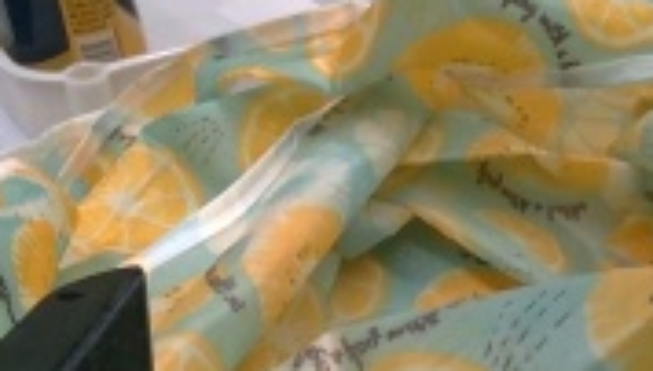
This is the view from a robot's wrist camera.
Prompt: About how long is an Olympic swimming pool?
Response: An Olympic swimming pool is 50 metres long.

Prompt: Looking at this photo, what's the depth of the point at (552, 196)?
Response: approx. 25.0 centimetres

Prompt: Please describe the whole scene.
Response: A crumpled, soft material fills most of the view, printed with yellow-orange citrus slices and dark handwriting-style text on a pale blue-green background. At the upper left is a whitish, translucent container with a dark and yellow item by it. A black part, likely a gripper finger, shows at the lower left.

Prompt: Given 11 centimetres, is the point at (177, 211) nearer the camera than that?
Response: no

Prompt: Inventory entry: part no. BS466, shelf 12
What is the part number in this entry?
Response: BS466

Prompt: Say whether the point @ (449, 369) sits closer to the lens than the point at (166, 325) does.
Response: yes

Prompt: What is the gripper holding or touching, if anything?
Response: Nothing clearly held; any contact is hard to tell

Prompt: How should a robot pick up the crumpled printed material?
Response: Pinch a raised fold gently and lift slowly so that it doesn't snag or tear.

